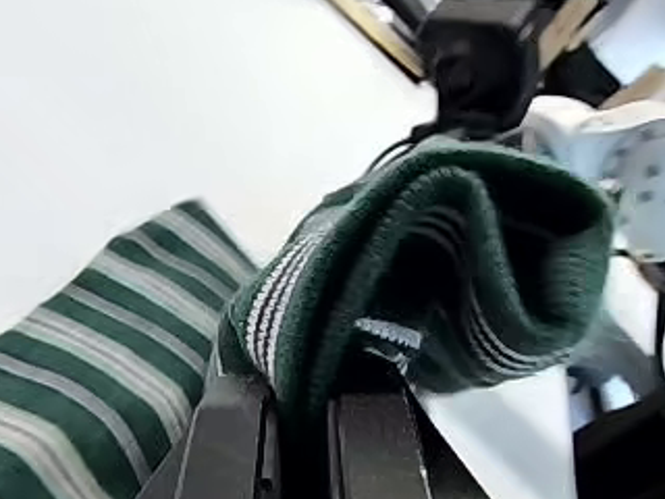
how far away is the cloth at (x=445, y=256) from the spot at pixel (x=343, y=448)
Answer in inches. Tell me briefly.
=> That's roughly 1.2 inches.
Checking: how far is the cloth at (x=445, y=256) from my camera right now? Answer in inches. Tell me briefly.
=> I'd estimate 3.3 inches.
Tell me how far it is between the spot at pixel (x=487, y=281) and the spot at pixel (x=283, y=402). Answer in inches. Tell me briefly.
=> That's roughly 1.2 inches.
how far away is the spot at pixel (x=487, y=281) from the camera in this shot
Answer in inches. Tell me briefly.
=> Roughly 3.3 inches from the viewpoint.
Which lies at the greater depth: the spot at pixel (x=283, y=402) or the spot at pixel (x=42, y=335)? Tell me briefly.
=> The spot at pixel (x=42, y=335).
